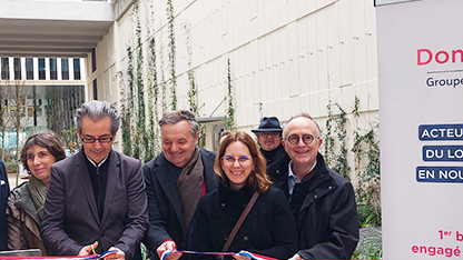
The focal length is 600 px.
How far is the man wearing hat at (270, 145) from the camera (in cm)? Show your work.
Opposite edges: (262, 118), (280, 159)
True size ≈ 33.9 cm
Size in the image = √((280 − 262)² + (159 − 118)²) = 45 px
Depth = focal length × true size ÷ size in the image = 600 × 33.9 ÷ 45 = 452.0 cm
